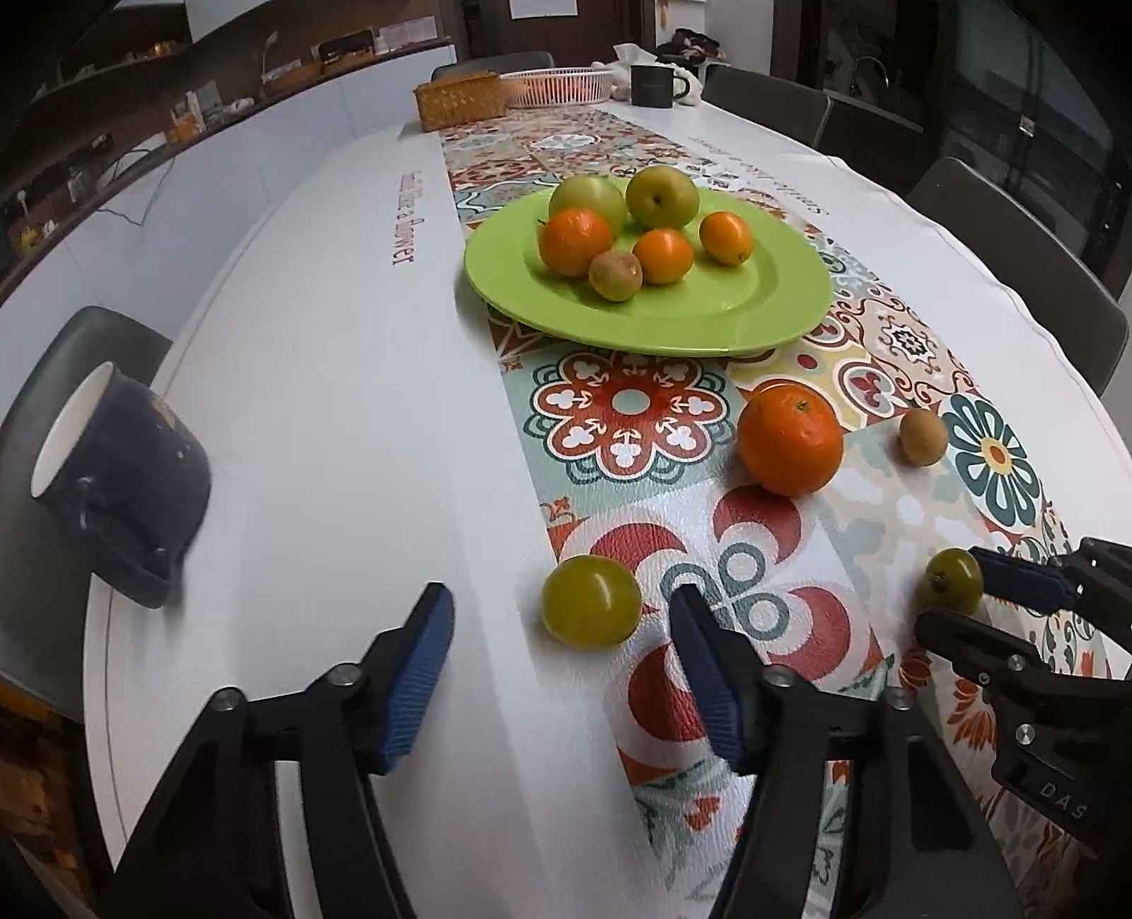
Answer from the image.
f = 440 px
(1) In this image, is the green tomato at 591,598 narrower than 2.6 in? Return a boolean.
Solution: True
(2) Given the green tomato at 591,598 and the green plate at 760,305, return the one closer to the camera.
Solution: green tomato
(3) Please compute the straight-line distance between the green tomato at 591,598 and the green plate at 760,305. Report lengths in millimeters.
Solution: 175
